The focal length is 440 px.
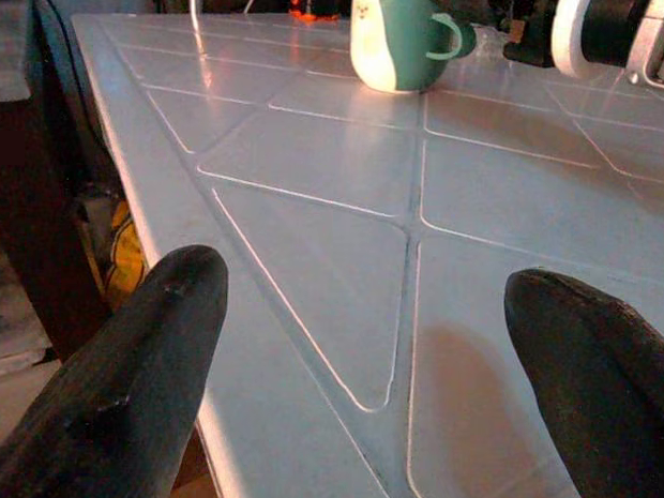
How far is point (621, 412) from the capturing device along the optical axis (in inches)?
2.47

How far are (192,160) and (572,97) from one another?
0.315m

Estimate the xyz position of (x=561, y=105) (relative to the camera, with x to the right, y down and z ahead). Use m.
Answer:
(0.180, -0.113, 0.338)

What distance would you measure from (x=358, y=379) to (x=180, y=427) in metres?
0.052

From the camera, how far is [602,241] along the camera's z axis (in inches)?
6.99

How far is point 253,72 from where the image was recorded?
370mm

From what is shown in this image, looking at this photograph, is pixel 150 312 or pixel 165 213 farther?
pixel 165 213

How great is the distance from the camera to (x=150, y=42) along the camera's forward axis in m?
0.458

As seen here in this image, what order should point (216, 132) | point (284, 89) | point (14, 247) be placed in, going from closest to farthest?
point (216, 132) < point (284, 89) < point (14, 247)

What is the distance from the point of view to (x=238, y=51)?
43.2 cm

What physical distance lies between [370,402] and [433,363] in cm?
2.2

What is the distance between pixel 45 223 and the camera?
398 millimetres

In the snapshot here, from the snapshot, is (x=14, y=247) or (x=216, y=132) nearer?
(x=216, y=132)

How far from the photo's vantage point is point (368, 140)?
252mm

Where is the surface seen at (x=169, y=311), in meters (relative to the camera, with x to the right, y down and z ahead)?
(-0.027, 0.010, 0.071)

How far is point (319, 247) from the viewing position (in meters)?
0.162

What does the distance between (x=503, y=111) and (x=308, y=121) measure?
0.146 metres

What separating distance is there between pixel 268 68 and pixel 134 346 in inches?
14.41

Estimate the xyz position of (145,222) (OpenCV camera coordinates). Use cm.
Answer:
(-7.4, -1.1, 17.2)

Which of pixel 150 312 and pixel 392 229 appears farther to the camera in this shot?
pixel 392 229

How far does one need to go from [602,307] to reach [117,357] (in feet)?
0.256

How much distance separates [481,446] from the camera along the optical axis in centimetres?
10.1

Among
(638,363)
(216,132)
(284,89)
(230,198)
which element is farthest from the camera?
(284,89)
